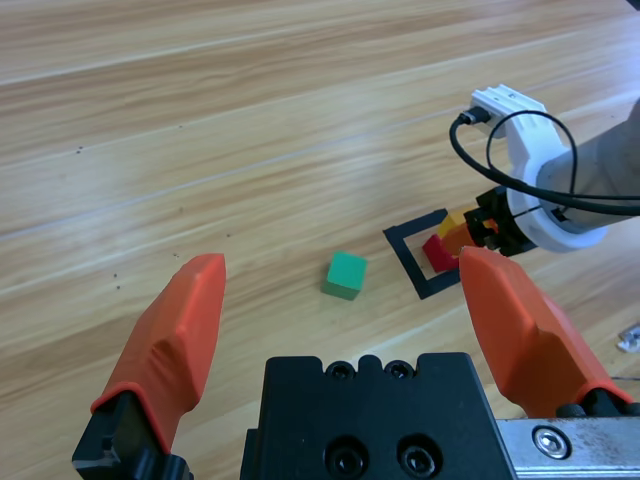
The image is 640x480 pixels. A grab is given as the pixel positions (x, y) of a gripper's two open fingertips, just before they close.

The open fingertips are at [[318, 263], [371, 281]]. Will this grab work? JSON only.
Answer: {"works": true}

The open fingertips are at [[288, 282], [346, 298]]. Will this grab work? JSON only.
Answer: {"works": false, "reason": "finger_hits_object"}

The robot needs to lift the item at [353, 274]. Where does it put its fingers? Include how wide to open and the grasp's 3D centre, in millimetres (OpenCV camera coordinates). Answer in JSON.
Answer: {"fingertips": [[318, 271], [366, 287]], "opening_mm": 61, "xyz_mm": [29, 44, 476]}

